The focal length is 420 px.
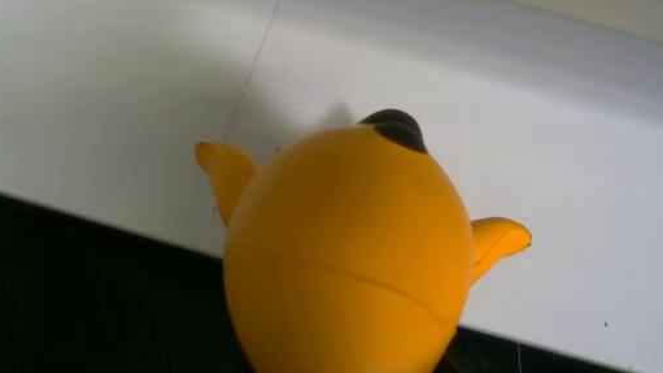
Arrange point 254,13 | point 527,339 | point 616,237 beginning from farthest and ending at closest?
1. point 254,13
2. point 616,237
3. point 527,339

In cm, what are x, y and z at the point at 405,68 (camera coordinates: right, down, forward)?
(4.2, -6.8, 24.0)

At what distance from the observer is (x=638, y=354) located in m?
0.198

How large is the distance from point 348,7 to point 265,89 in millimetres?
77

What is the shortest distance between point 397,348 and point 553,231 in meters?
0.178

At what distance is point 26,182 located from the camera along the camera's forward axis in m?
0.195

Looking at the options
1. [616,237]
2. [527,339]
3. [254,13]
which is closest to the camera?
[527,339]

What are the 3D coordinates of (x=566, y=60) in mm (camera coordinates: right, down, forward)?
(142, -76, 255)

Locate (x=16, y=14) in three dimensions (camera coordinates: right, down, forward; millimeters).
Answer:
(-179, -97, 226)

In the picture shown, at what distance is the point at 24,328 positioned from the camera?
0.809 ft

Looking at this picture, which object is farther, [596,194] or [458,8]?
[458,8]

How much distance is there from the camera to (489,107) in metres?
0.237

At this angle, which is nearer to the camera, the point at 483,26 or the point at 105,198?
the point at 105,198

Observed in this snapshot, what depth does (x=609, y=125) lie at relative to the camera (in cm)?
24.1

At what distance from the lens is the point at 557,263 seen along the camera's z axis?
209 mm

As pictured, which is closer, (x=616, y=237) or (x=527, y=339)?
(x=527, y=339)

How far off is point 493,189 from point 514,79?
72 millimetres

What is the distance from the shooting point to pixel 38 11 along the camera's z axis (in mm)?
229

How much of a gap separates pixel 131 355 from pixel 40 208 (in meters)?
0.107

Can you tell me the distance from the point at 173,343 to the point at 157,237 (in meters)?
0.096

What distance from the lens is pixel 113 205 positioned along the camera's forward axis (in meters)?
0.195

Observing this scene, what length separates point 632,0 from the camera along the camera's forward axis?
0.808ft

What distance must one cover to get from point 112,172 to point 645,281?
0.871 feet
